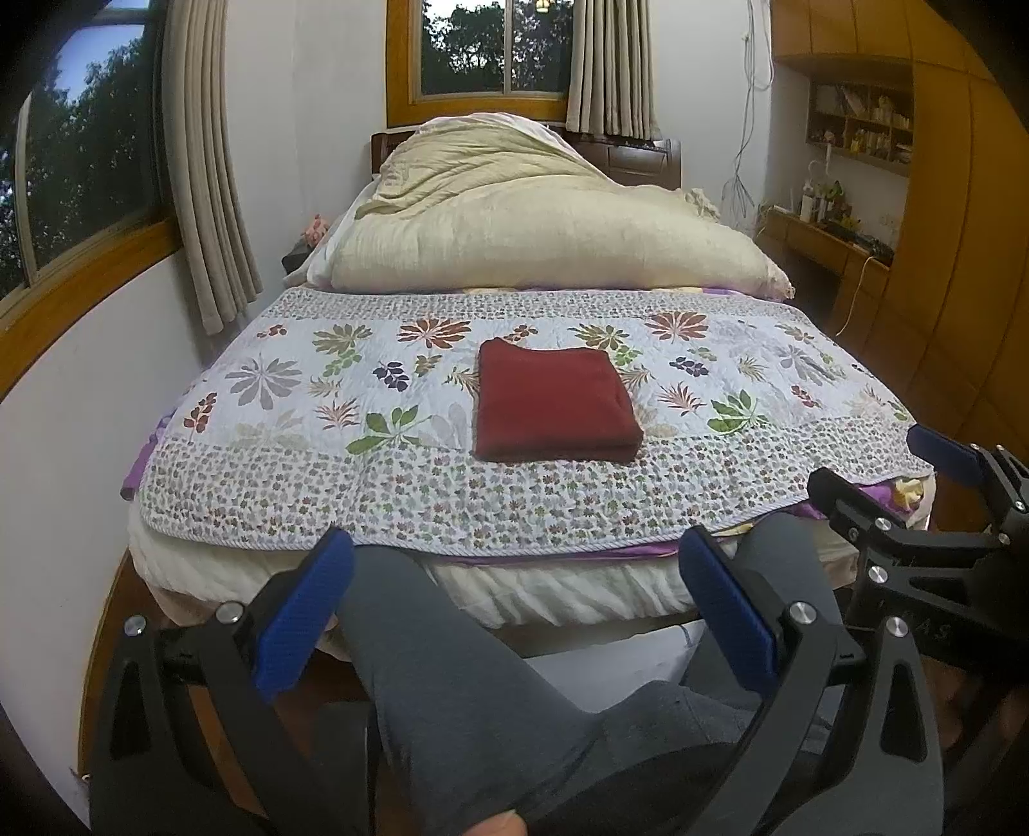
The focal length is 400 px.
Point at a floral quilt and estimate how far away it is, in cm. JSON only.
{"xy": [309, 412], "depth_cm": 58.5}
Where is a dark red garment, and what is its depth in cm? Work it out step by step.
Position in the image: (554, 406)
Edge pixels: (477, 399), (633, 406)
Apparent span = √((633 − 477)² + (406 − 399)²) = 156 px
Actual span ≈ 23.9 cm
Distance from the camera = focal length × actual span / apparent span = 400 × 23.9 / 156 = 61.3 cm
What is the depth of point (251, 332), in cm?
75.8
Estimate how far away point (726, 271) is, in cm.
107.8
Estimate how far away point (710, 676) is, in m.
0.292
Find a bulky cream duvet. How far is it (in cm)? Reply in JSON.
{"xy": [534, 232], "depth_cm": 99.1}
